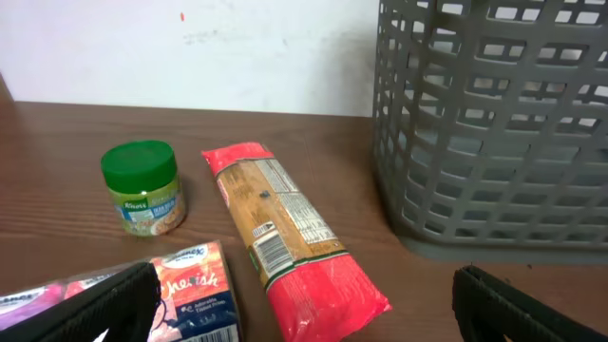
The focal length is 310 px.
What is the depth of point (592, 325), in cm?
26.2
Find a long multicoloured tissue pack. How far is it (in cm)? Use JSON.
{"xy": [197, 313], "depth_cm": 20.2}
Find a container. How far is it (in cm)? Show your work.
Position in the image: (138, 162)
Edge pixels: (133, 141), (154, 235)
Apparent span = sqrt((154 - 133)^2 + (235 - 141)^2) = 96 px
Physical span: about 9.9 cm
Depth = focal length * physical span / apparent span = 310 * 9.9 / 96 = 32.0 cm
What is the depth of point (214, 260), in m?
0.236
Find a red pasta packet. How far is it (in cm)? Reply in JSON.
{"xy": [326, 298], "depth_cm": 23.9}
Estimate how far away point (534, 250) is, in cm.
30.3
